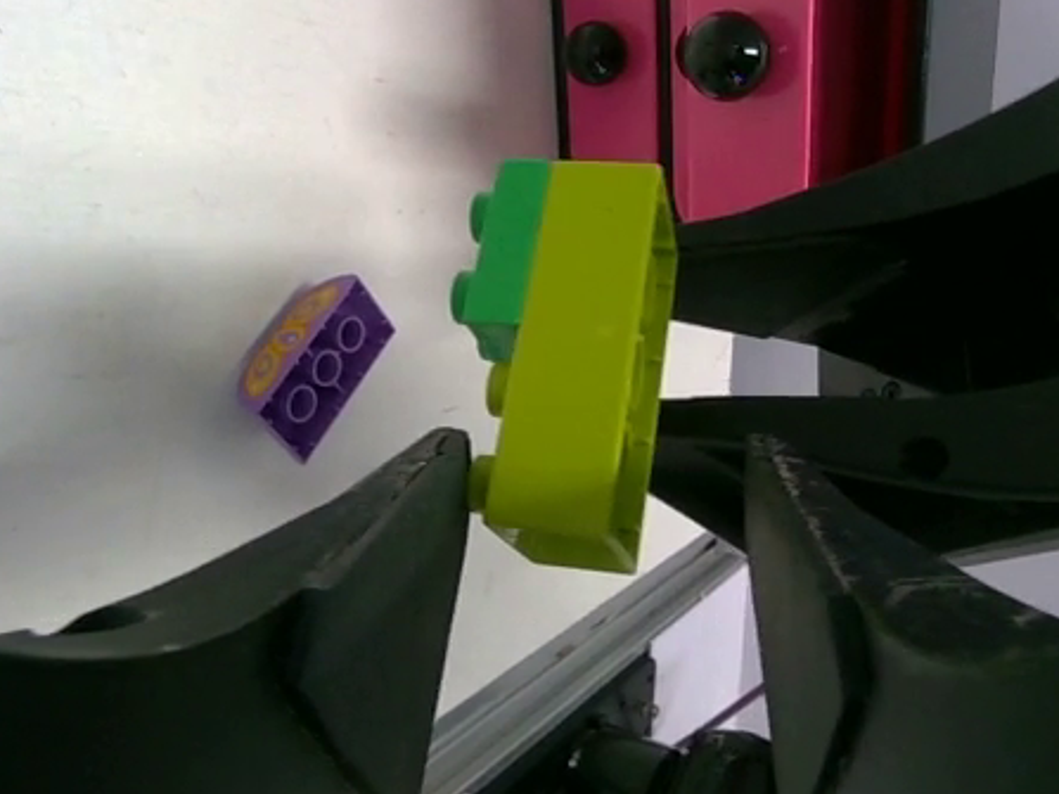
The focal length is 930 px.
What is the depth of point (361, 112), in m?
0.359
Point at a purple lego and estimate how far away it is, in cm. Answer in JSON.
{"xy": [311, 361], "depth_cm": 32.6}
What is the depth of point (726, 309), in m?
0.215
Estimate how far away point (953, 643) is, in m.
0.067
